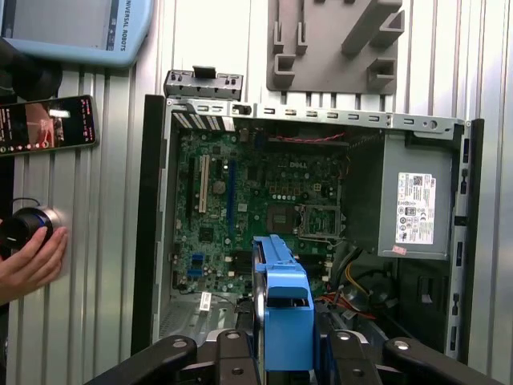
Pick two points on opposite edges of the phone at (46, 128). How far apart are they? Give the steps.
Physical size ≈ 7.5 cm
Edges: (43, 101), (49, 149)
Size in the image = √((49 − 43)² + (149 − 101)²) = 48 px
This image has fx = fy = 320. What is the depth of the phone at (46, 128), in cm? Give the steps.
Distance from the camera = focal length × physical size ÷ size in the image = 320 × 7.5 ÷ 48 = 50.0 cm
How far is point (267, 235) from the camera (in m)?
0.481
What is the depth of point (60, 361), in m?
0.488
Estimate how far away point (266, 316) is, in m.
0.134
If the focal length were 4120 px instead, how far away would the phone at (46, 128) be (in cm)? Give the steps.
Distance from the camera = focal length × physical size ÷ size in the image = 4120 × 7.5 ÷ 48 = 643.8 cm
